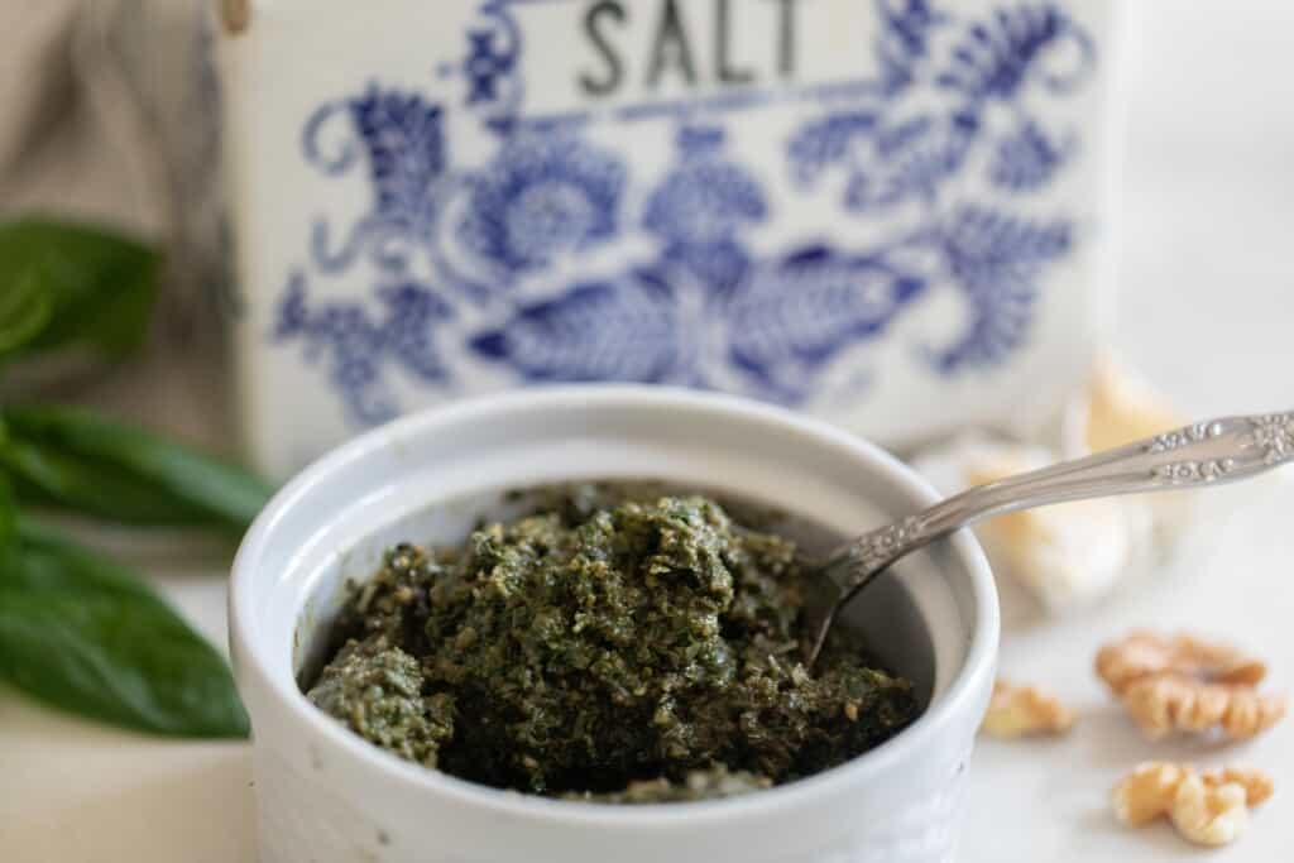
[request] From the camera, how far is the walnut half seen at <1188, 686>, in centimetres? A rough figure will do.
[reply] About 36 cm.
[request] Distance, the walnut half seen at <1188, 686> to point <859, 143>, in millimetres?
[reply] About 98 mm.
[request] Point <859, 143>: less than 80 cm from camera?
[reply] Yes.
